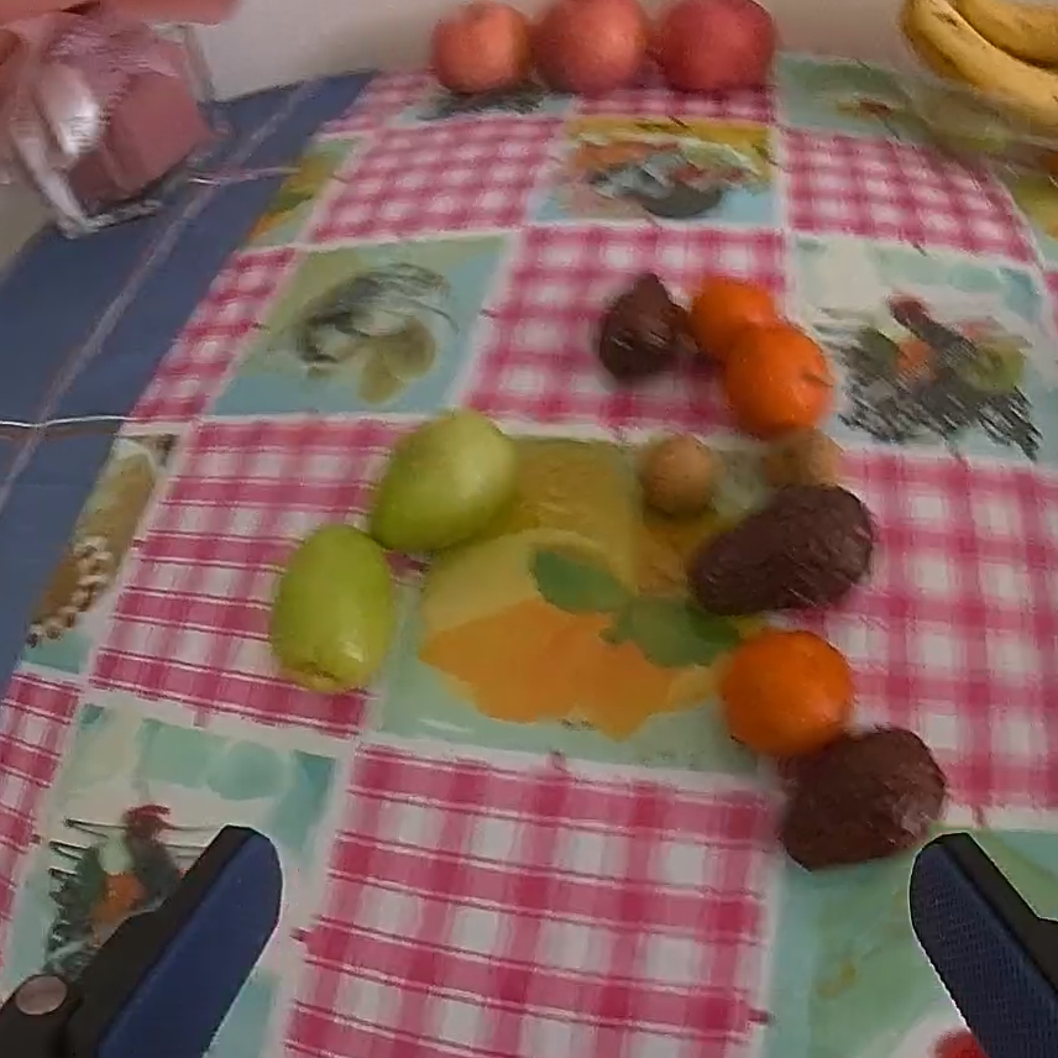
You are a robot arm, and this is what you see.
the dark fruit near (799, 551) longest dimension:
51 mm
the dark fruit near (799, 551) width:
32 mm
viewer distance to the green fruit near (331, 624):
201 mm
